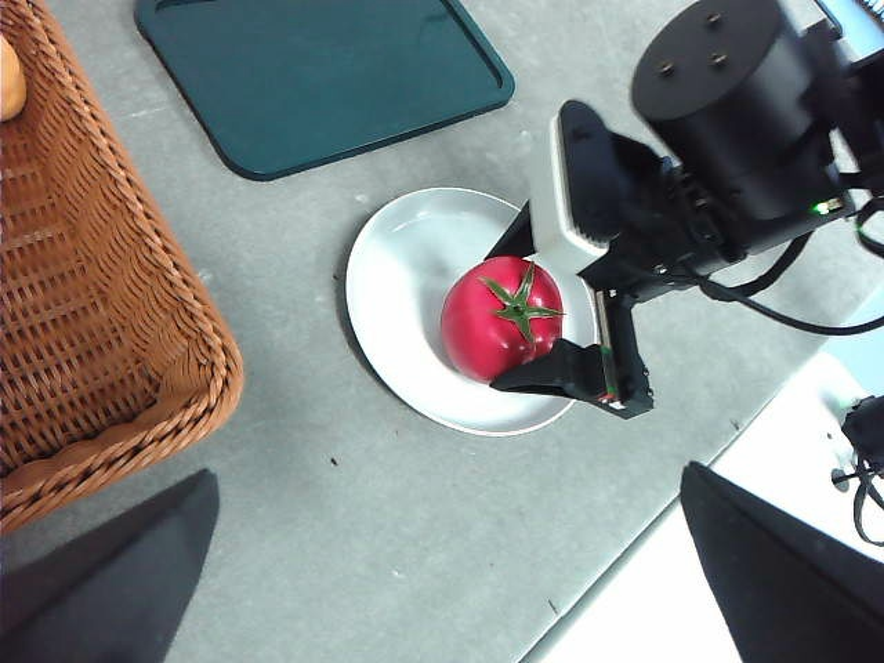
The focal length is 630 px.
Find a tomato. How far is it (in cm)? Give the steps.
Position in the image: (502, 311)
Edges: (443, 343), (556, 287)
Size in pixels = √((556 - 443)² + (343 - 287)²) = 126 px
Real size ≈ 7.8 cm
Depth = focal length × real size / size in pixels = 630 × 7.8 / 126 = 39.0 cm
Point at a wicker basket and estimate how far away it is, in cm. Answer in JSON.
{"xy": [120, 365], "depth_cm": 34.0}
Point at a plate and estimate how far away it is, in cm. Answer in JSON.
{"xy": [431, 235], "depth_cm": 45.8}
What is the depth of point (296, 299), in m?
0.40
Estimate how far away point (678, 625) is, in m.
0.41
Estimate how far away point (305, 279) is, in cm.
40.9
